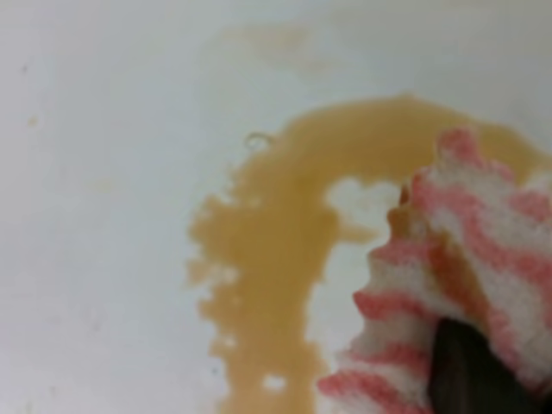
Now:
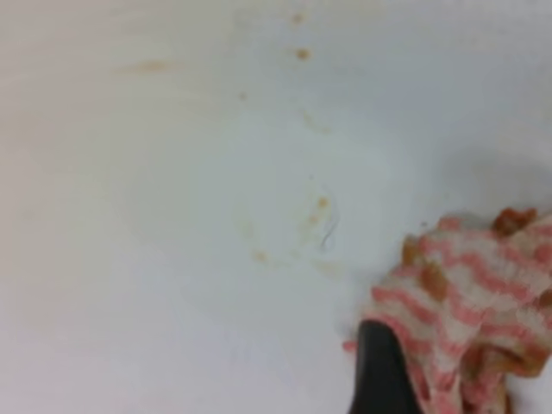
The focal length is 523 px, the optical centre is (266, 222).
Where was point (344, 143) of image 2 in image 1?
out of view
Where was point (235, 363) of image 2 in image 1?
out of view
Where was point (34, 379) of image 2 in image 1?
out of view
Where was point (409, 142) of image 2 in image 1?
out of view
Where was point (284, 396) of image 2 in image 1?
out of view
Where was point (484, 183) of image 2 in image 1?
out of view
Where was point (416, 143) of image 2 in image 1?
out of view
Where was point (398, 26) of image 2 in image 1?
out of view
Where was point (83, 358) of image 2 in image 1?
out of view
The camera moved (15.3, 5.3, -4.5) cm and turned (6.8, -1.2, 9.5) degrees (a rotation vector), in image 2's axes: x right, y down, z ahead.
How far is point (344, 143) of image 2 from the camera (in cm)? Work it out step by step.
Same point in image 1: out of view, so can't triangulate
Estimated depth ≈ 29.8 cm
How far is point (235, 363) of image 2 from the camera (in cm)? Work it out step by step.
Same point in image 1: out of view, so can't triangulate
Estimated depth ≈ 27.6 cm
